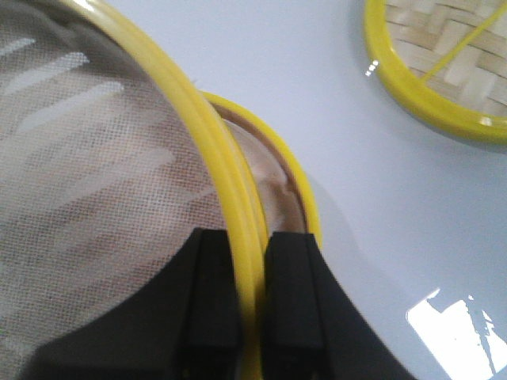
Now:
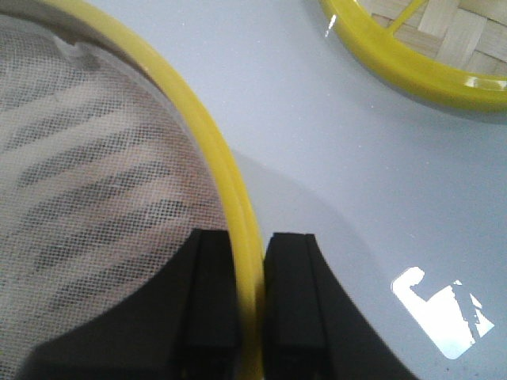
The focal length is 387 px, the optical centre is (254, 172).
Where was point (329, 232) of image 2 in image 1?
[365, 230]
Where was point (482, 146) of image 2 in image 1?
[490, 172]
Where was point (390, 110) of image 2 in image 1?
[418, 139]
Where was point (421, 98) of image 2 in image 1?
[443, 131]
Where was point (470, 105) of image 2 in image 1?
[482, 139]
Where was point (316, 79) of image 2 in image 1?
[360, 111]
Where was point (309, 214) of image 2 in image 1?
[350, 215]
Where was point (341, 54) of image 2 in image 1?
[381, 93]
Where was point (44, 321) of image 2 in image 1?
hidden
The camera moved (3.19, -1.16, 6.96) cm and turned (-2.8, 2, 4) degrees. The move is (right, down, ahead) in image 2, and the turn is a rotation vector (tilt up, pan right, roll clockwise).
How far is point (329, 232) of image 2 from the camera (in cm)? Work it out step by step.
Match in image 1: (365, 230)
Lens distortion: small
Corrected for the turn = (365, 230) rotated by (2.8, -2, -4) degrees = (353, 203)
Disparity in y = 203 - 232 = -29 px
Pixels from centre = 203 - 172 = 31 px
Depth = (focal length · move down - pixels from centre · move ahead) / disparity = (387 · (-1.16) - 31 · 6.96) / (-29) = (-448.92 - 215.76) / (-29) = -664.68 / (-29) = 22.9 cm
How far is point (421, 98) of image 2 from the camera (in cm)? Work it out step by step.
Match in image 1: (443, 131)
Lens distortion: small
Corrected for the turn = (443, 131) rotated by (2.8, -2, -4) degrees = (424, 100)
Disparity in x = 424 - 421 = 3 px, too small to triangulate
Estimated depth ≈ 24.1 cm
